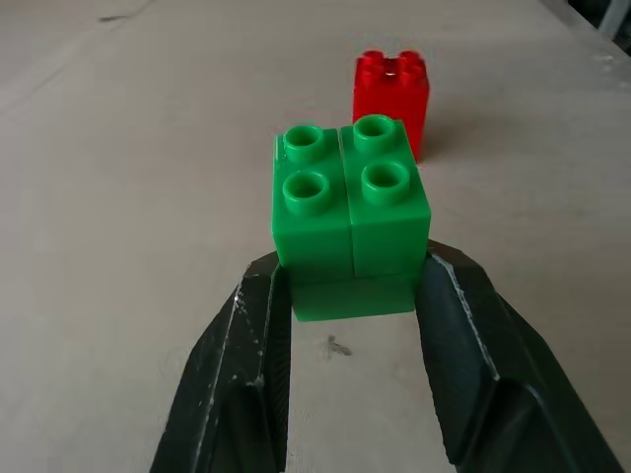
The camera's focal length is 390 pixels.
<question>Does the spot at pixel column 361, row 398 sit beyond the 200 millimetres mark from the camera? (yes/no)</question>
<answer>No</answer>
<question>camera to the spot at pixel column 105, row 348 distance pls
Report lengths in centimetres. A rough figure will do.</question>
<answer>I'd say 13 centimetres.</answer>
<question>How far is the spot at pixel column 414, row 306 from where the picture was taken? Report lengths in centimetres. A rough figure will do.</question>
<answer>10 centimetres.</answer>
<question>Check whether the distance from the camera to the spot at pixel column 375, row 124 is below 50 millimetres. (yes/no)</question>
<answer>No</answer>
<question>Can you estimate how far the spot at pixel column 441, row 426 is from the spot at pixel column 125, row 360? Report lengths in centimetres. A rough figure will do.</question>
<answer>Close to 10 centimetres.</answer>
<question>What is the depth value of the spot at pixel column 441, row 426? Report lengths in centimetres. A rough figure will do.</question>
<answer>8 centimetres.</answer>
